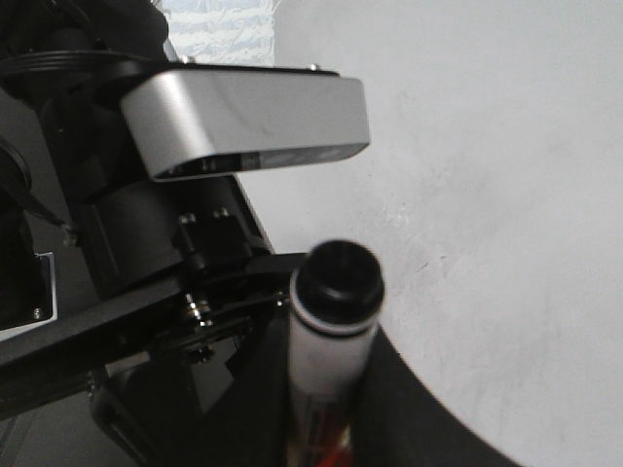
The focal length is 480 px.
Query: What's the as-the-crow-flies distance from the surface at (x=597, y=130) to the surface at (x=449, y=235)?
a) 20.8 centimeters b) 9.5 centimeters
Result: b)
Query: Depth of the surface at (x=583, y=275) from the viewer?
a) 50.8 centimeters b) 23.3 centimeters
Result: b)
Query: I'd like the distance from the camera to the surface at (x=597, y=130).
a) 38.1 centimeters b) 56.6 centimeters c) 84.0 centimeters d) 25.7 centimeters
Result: d)
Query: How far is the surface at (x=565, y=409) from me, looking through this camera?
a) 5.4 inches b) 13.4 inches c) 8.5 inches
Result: c)
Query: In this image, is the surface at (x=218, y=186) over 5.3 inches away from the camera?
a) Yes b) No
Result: a)
